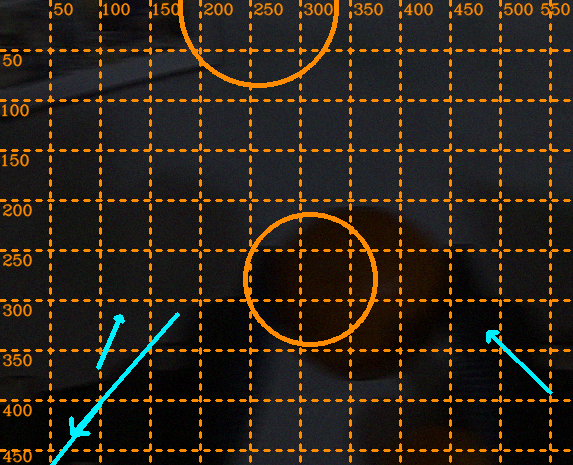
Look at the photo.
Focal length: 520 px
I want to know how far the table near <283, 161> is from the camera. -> 29.7cm
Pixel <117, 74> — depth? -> 31.4cm
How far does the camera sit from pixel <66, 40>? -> 28.6cm
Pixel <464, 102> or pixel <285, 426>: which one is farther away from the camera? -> pixel <464, 102>
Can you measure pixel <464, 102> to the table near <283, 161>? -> 14.3cm
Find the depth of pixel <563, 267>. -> 26.4cm
